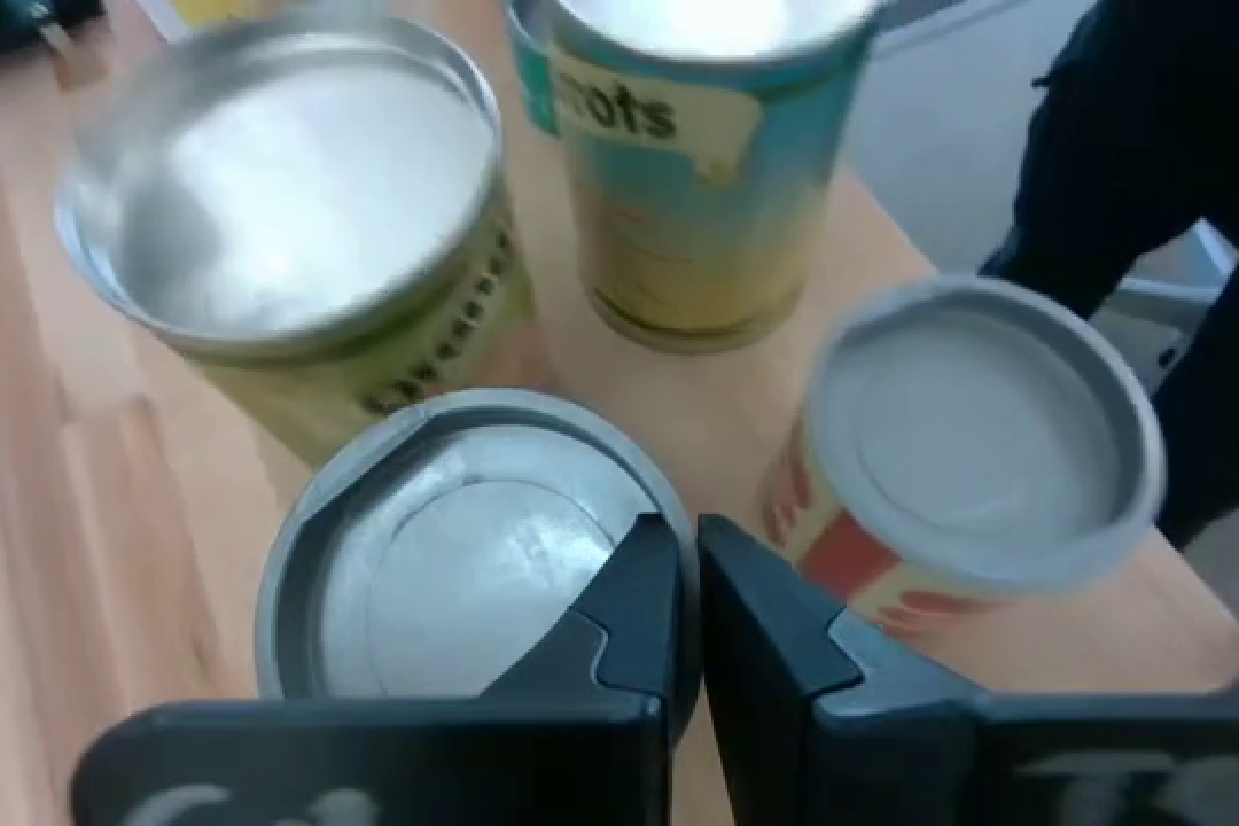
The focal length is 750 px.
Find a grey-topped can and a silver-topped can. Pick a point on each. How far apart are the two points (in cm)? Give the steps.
Grey-topped can: pixel (457, 524), depth ≈ 11.7 cm
Silver-topped can: pixel (283, 219), depth ≈ 11.5 cm
Gap across the image ≈ 5.5 cm
Depth gap = 11.7 - 11.5 = 0.2 cm
Total distance = √(gap across the image² + depth gap²) = √(5.5² + 0.2²) = 5.5 cm
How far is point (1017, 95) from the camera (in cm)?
141.4
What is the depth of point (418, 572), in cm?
11.5
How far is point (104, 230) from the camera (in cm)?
11.0
